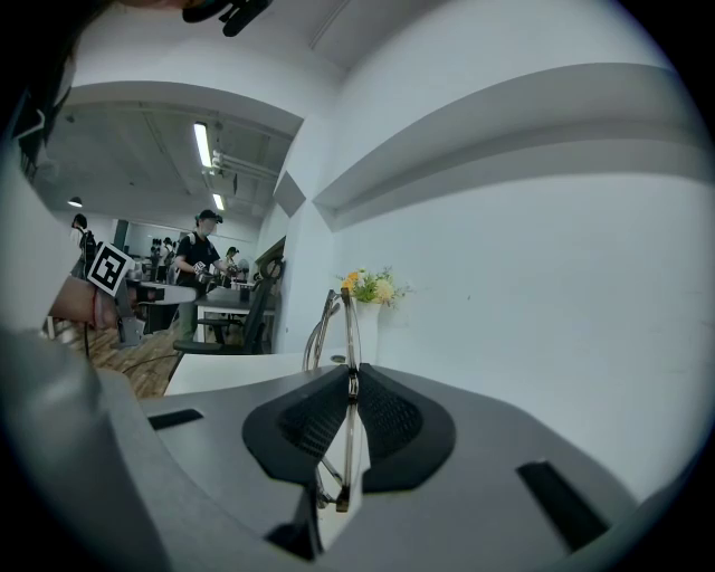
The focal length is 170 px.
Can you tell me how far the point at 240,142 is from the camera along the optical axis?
2027 millimetres

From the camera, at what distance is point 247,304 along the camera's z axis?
4.409ft

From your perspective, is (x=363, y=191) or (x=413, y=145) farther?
(x=363, y=191)

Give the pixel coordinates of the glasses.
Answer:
(324, 326)

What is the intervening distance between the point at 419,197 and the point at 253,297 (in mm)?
1736

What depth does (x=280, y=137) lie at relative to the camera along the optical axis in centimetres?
204.1

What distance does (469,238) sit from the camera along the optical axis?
37.7cm

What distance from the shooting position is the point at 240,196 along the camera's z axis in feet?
11.99

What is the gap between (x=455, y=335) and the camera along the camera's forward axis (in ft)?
1.24

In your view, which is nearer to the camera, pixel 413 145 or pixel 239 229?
pixel 413 145

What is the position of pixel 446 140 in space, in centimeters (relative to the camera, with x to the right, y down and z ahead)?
(26.1, -41.5, 37.2)

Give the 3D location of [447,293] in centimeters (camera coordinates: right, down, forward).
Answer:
(23.8, 2.9, 41.3)

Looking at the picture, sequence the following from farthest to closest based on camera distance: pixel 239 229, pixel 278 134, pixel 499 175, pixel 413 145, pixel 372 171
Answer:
pixel 239 229, pixel 278 134, pixel 372 171, pixel 413 145, pixel 499 175

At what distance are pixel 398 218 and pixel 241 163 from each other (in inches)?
132.69

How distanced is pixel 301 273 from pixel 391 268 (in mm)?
528

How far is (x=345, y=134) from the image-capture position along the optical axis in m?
0.67

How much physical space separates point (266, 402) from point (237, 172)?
396.4 cm

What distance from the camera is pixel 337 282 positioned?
2.825 ft
